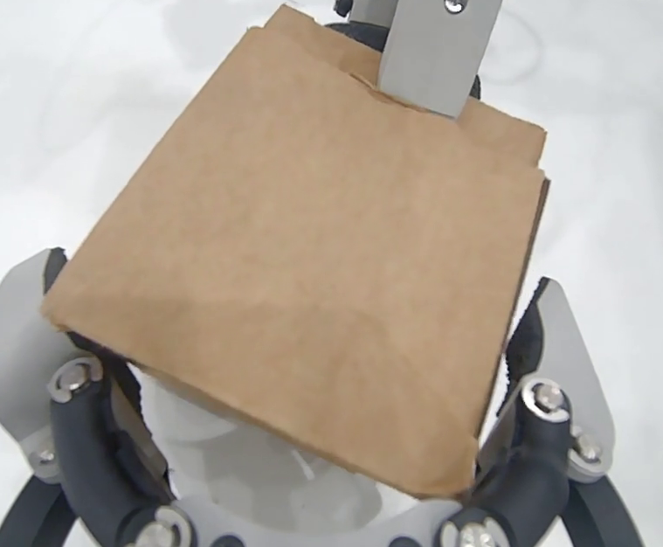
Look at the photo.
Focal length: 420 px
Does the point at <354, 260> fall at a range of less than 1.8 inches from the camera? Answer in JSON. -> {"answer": false}
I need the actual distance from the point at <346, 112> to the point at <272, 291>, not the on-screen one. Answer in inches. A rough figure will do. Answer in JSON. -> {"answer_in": 2}
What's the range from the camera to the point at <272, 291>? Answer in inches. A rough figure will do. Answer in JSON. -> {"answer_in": 3}
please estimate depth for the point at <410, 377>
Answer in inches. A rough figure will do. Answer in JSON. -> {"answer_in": 3}
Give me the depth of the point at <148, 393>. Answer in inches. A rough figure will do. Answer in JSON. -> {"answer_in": 6}
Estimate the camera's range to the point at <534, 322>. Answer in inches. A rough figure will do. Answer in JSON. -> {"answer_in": 4}
